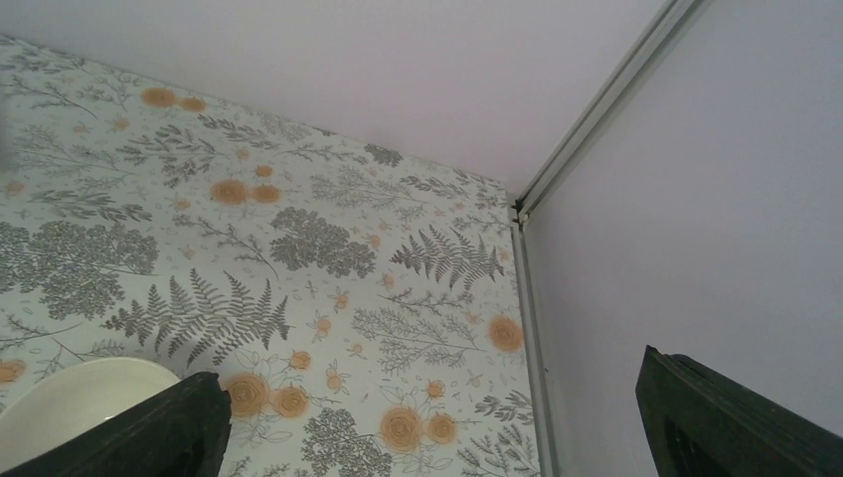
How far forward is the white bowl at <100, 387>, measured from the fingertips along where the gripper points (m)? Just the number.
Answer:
0.158
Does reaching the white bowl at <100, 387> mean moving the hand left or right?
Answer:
left
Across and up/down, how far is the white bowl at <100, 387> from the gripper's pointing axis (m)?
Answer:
left 0.245, down 0.159
